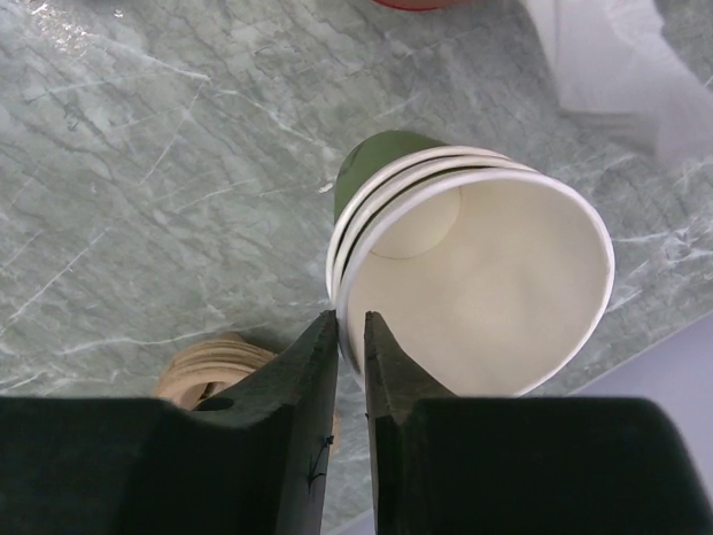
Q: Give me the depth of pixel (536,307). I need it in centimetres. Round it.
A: 17 cm
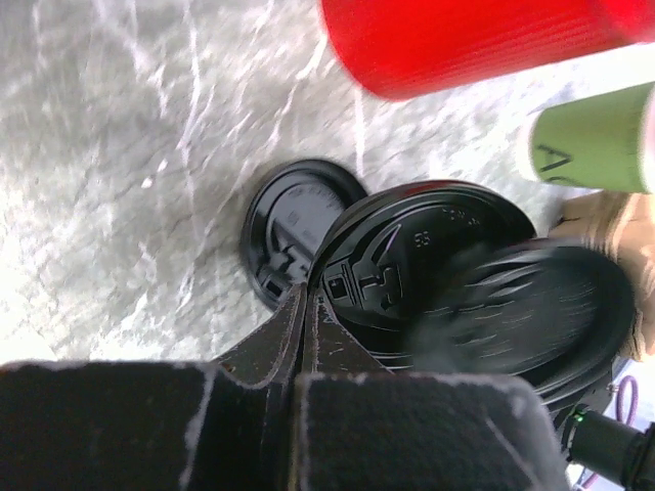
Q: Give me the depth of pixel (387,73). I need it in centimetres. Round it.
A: 22 cm
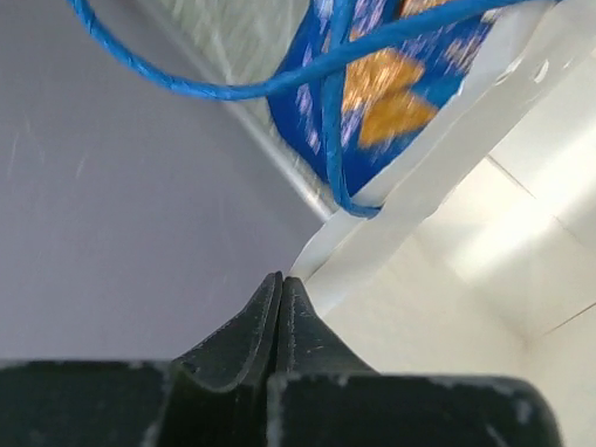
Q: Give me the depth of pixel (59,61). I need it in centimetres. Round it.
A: 39 cm
